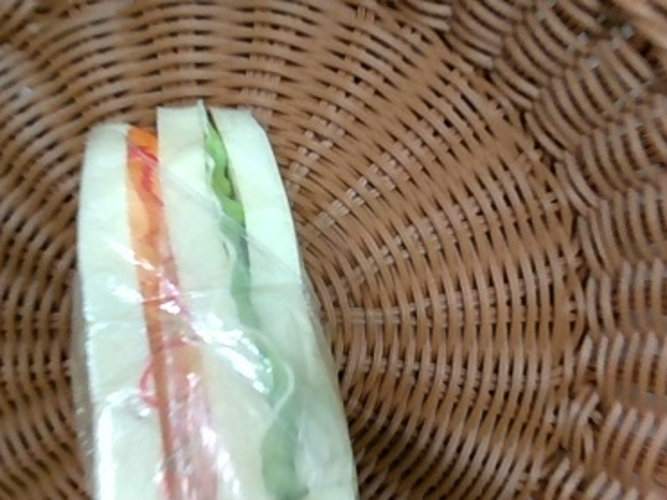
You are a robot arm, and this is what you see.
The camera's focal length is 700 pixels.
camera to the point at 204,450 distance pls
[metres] 0.125
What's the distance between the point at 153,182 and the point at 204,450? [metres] 0.061
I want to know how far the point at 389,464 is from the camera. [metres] 0.217
